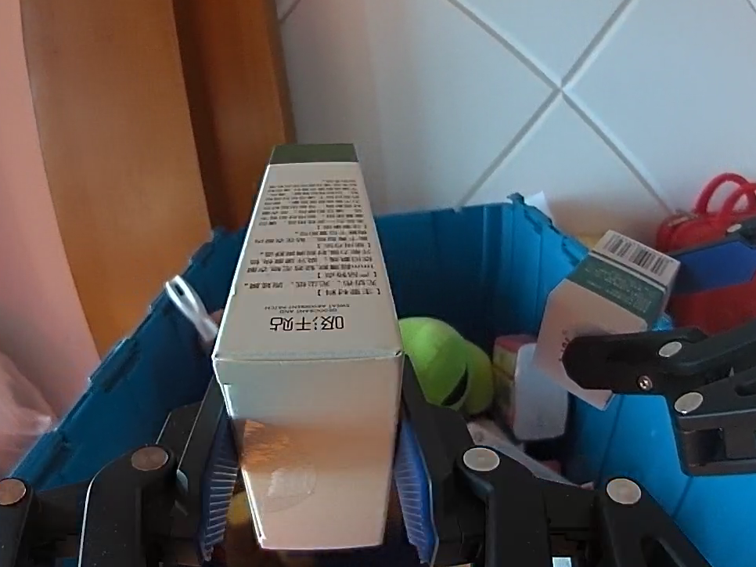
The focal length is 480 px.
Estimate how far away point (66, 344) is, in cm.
106.5
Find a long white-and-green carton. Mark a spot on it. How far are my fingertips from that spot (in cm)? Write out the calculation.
Where the fingertips would meet: at (317, 366), depth ≈ 13.1 cm
Long white-and-green carton: at (306, 284), depth ≈ 10.4 cm
Forward = object depth - fingertip depth = 10.4 - 13.1 = -2.7 cm
Right of the fingertips ≈ -0.2 cm
Down from the fingertips ≈ -2.5 cm
Straight-line distance = √(forward² + right² + down²) = √((-2.7)² + (-0.2)² + (-2.5)²) = 3.7 cm
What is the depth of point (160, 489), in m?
0.071
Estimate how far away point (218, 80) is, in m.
0.667
